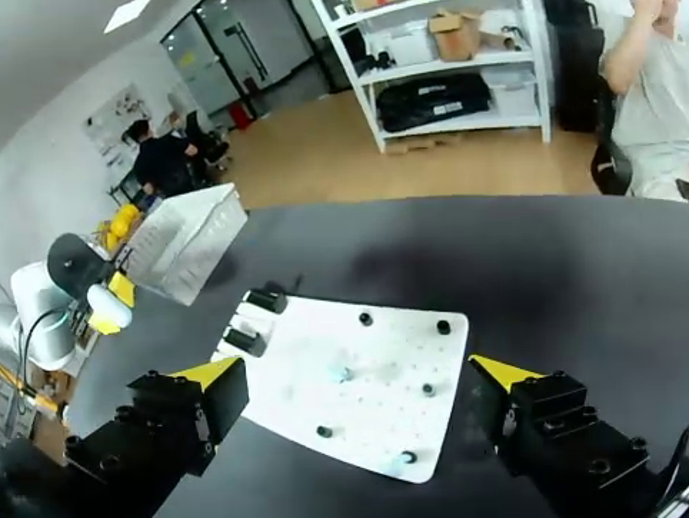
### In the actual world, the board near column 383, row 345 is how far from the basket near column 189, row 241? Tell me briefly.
Looks like 36 cm.

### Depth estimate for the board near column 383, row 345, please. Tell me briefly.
Approximately 28 cm.

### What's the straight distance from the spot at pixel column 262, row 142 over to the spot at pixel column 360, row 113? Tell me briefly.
Best guess: 132 cm.

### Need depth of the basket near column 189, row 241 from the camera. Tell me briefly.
Maybe 46 cm.

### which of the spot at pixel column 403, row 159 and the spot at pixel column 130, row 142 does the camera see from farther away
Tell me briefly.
the spot at pixel column 130, row 142

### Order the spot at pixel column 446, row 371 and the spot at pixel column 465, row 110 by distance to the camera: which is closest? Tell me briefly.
The spot at pixel column 446, row 371 is closer to the camera.

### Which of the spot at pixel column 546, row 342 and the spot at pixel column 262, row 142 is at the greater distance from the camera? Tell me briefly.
The spot at pixel column 262, row 142 is further away.

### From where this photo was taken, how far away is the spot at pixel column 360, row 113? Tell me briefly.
Its depth is about 271 cm.

